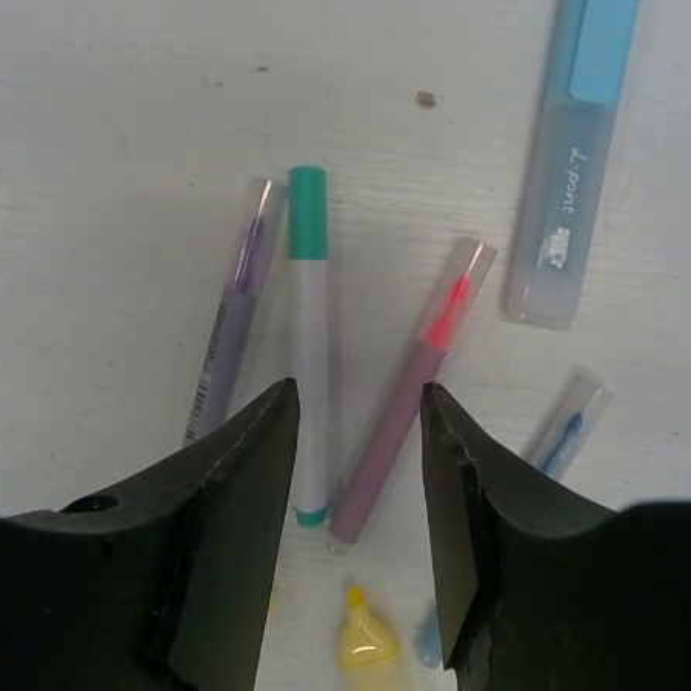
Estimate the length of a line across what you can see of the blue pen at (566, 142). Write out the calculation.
Physical size ≈ 2.3 cm
Opposite edges: (536, 137), (607, 151)
Size in the image = √((607 - 536)² + (151 - 137)²) = 72 px
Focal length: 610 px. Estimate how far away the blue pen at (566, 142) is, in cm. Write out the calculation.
Distance = focal length × physical size / size in the image = 610 × 2.3 / 72 = 19.5 cm
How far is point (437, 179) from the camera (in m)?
0.206
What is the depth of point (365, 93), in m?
0.202
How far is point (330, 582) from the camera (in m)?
0.222
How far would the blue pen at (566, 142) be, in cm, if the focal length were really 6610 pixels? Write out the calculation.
Distance = focal length × physical size / size in the image = 6610 × 2.3 / 72 = 211.2 cm
